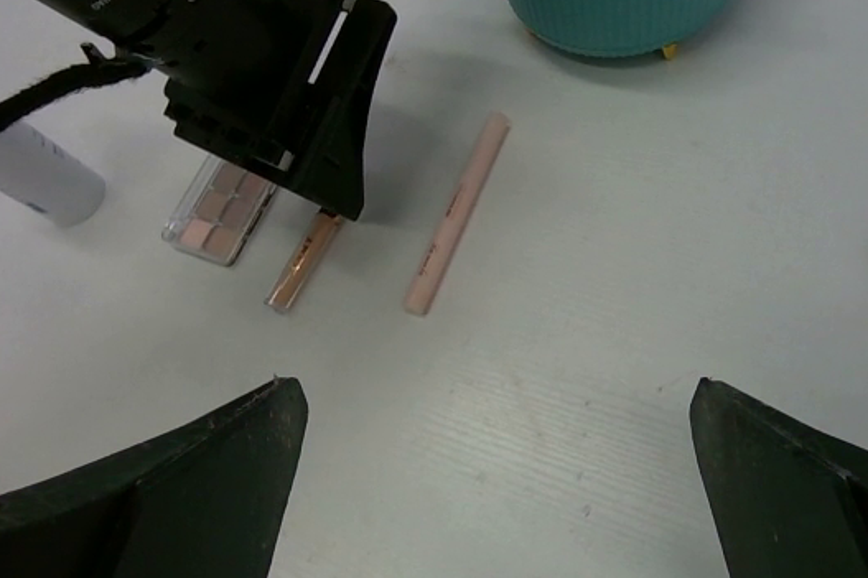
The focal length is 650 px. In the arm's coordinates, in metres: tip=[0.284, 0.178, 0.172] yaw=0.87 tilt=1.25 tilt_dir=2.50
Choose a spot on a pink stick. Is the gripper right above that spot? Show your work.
Pink stick: pixel (450, 231)
Where the gripper would land: (571, 484)
Offset right in the picture: about -0.059 m
Offset up in the picture: about 0.137 m
Picture right, in the arm's axes = (cos(yaw), sin(yaw)) = (cos(0.87), sin(0.87)) = (0.645, 0.764)
Picture up, in the arm's axes = (-sin(yaw), cos(yaw)) = (-0.764, 0.645)
Move = offset right * picture right + offset up * picture up = -0.059 * (0.645, 0.764) + 0.137 * (-0.764, 0.645) = (-0.143, 0.043) m
Target = tip + move = (0.284, 0.178) + (-0.143, 0.043) = (0.141, 0.221) m
Length of the move = sqrt((-0.143)^2 + 0.043^2) = 0.149 m
Lined up (within 0.02 m)? 0.149 >= 0.02, so no
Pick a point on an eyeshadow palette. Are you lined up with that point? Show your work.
Eyeshadow palette: pixel (219, 213)
Where the gripper would land: (571, 484)
Offset right in the picture: about -0.211 m
Offset up in the picture: about 0.168 m
Picture right, in the arm's axes = (cos(yaw), sin(yaw)) = (cos(0.87), sin(0.87)) = (0.645, 0.764)
Picture up, in the arm's axes = (-sin(yaw), cos(yaw)) = (-0.764, 0.645)
Move = offset right * picture right + offset up * picture up = -0.211 * (0.645, 0.764) + 0.168 * (-0.764, 0.645) = (-0.264, -0.053) m
Target = tip + move = (0.284, 0.178) + (-0.264, -0.053) = (0.020, 0.125) m
Length of the move = sqrt((-0.264)^2 + (-0.053)^2) = 0.269 m
Lined up (within 0.02 m)? 0.269 >= 0.02, so no
